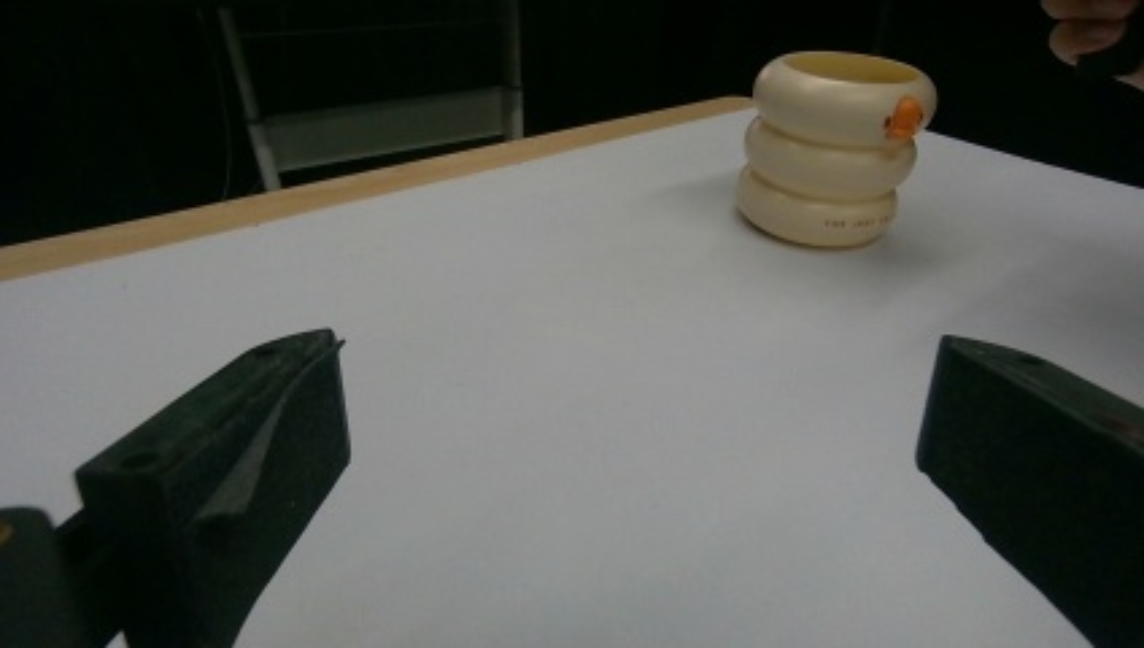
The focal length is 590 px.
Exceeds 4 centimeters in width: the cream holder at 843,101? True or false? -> true
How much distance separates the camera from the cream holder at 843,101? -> 31.1 centimeters, roughly.
